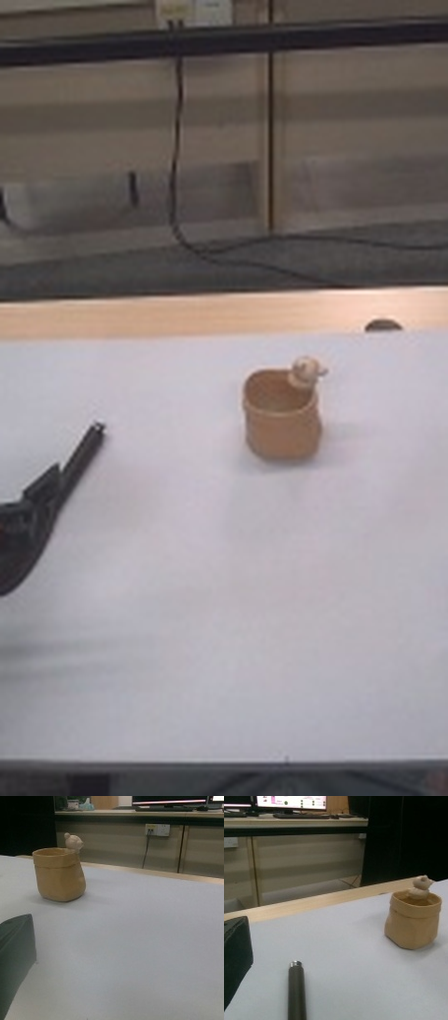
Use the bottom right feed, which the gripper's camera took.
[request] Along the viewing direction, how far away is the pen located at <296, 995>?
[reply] 22.1 centimetres
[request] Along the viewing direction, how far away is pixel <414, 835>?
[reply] 132.5 centimetres
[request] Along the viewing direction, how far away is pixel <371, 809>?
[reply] 131.1 centimetres
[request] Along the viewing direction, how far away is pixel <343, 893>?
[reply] 57.3 centimetres
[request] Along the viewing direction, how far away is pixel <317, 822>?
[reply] 142.3 centimetres
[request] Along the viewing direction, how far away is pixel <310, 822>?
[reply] 143.8 centimetres
